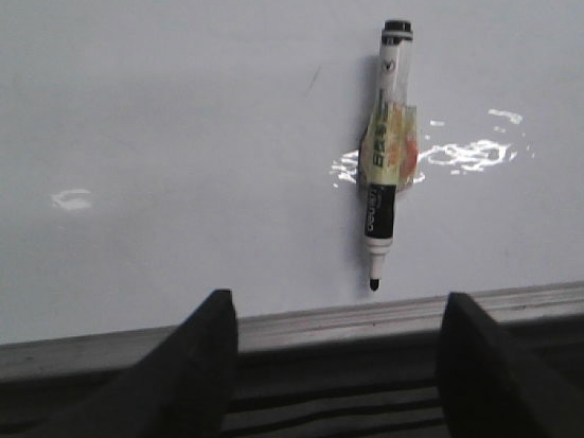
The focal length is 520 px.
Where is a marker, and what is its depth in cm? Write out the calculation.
Pixel: (396, 35)
Opposite edges: (369, 282), (395, 20)
Size in the image = √((395 - 369)² + (282 - 20)²) = 263 px
Actual size ≈ 12.8 cm
Depth = focal length · actual size / size in the image = 520 · 12.8 / 263 = 25.3 cm
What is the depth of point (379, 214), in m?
0.26
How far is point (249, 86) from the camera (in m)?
0.27
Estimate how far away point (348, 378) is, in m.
0.30
